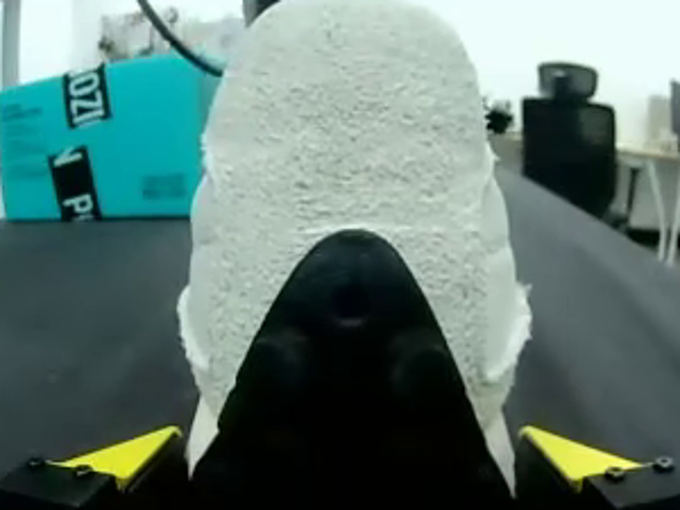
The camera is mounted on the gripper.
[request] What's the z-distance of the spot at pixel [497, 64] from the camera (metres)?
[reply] about 2.86 metres
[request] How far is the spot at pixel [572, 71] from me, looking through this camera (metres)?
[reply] about 1.73 metres
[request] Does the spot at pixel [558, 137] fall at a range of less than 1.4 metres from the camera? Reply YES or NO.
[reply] NO
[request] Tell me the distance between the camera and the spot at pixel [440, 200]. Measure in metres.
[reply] about 0.09 metres
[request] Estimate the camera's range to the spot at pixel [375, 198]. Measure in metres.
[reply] about 0.09 metres
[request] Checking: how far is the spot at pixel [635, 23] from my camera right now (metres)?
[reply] about 2.64 metres
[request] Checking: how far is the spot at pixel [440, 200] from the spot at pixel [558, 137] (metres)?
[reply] about 2.07 metres
